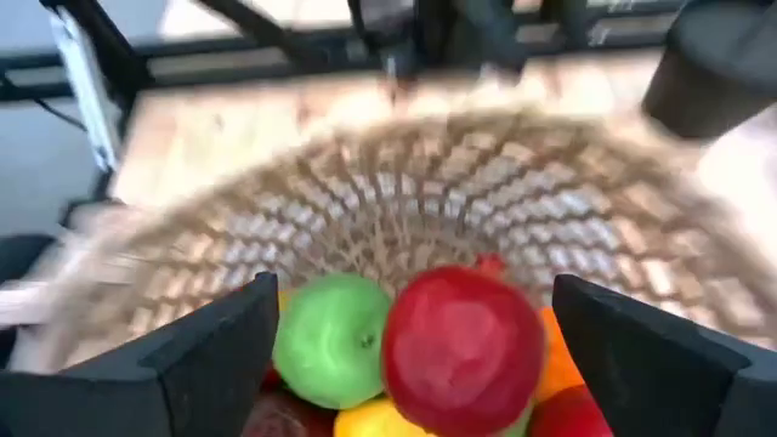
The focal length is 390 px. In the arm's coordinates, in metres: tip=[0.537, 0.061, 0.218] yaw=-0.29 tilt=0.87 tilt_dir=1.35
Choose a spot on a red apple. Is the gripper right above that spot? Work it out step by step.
Red apple: at (463, 347)
Spot straight below the gripper: (424, 344)
Offset right in the picture: about 0.016 m
Offset up in the picture: about -0.001 m
Picture right, in the arm's axes = (cos(yaw), sin(yaw)) = (cos(-0.29), sin(-0.29)) = (0.958, -0.286)
Picture up, in the arm's axes = (-sin(yaw), cos(yaw)) = (0.286, 0.958)
Move = offset right * picture right + offset up * picture up = 0.016 * (0.958, -0.286) + (-0.001) * (0.286, 0.958) = (0.015, -0.006) m
New position = tip + move = (0.537, 0.061) + (0.015, -0.006) = (0.552, 0.055) m
Length of the move = sqrt(0.015^2 + (-0.006)^2) = 0.016 m
Lined up (within 0.02 m)? 0.016 < 0.02, so yes
